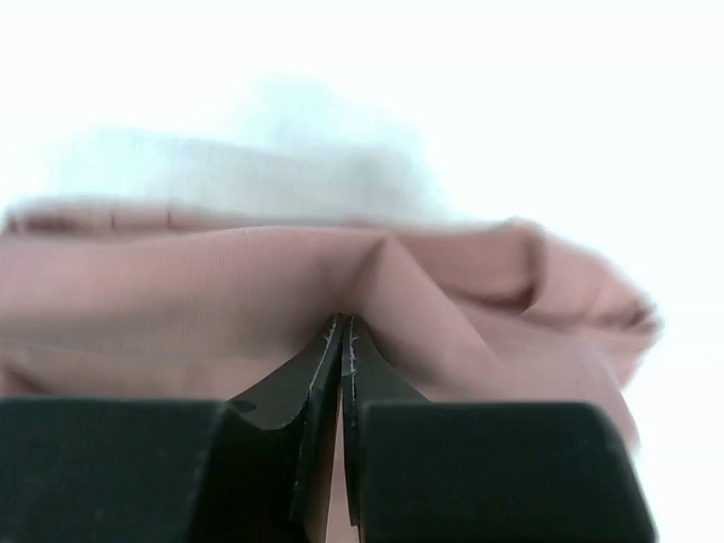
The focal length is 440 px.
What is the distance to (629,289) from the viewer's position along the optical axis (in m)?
0.176

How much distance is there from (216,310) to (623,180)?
0.536 ft

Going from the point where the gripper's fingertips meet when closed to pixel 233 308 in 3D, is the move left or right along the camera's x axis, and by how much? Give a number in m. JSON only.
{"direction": "left", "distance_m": 0.040}

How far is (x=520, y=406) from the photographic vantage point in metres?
0.034

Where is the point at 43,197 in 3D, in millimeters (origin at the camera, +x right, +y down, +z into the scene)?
(-135, -34, 185)

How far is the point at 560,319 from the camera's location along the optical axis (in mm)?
173

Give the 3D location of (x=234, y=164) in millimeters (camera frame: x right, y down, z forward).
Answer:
(-51, -46, 178)

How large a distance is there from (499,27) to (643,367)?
15.0cm

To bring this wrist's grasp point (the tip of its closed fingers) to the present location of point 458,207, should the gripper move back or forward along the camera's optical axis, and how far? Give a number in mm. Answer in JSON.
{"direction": "forward", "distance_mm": 28}

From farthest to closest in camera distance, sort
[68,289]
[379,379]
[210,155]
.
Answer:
[210,155] > [68,289] > [379,379]

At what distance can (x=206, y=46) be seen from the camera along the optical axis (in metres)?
0.169

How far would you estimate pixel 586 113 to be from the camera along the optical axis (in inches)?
6.58

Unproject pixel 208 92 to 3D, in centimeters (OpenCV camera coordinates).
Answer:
(-6.0, -7.3, 17.2)

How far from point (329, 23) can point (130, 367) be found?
5.98 inches

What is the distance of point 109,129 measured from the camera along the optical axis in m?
0.178

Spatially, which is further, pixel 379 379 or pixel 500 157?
pixel 500 157

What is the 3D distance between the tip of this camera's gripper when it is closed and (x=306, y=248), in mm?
31

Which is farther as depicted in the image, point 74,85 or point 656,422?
point 656,422

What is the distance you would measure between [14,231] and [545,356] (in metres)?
0.215

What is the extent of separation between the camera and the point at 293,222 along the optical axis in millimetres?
182

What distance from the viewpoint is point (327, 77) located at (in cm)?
16.9

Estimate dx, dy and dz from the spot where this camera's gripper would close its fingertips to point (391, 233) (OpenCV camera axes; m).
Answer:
(0.018, -0.034, 0.029)

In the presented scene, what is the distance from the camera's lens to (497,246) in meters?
0.175

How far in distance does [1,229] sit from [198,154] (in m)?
0.086

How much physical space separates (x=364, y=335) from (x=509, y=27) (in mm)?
127

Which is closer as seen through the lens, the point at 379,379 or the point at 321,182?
the point at 379,379

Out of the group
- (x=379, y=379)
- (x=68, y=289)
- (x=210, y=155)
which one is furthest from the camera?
(x=210, y=155)
